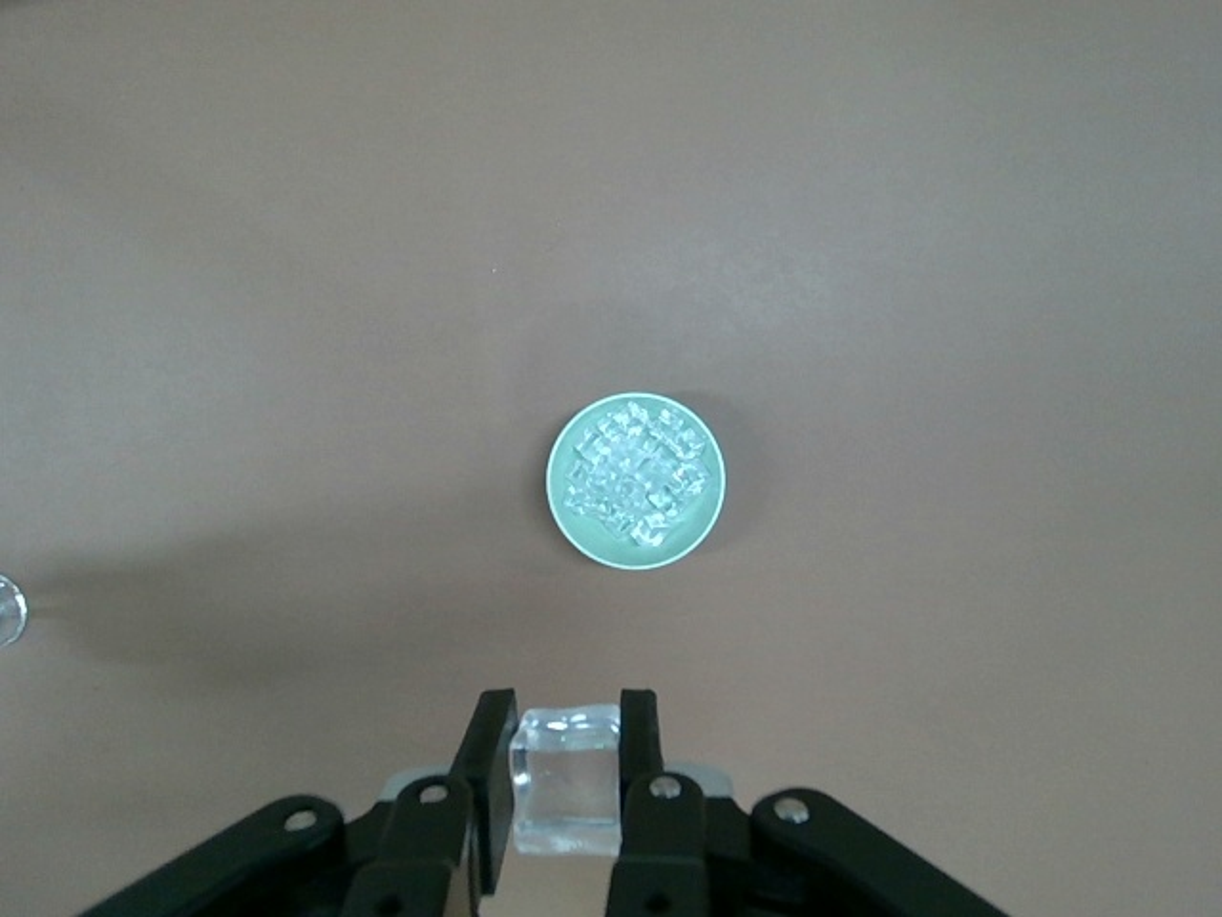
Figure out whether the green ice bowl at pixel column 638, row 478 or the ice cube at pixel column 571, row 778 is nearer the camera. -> The ice cube.
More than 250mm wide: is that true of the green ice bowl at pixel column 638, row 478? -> No.
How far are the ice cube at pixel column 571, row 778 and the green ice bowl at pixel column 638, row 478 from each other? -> 445mm.
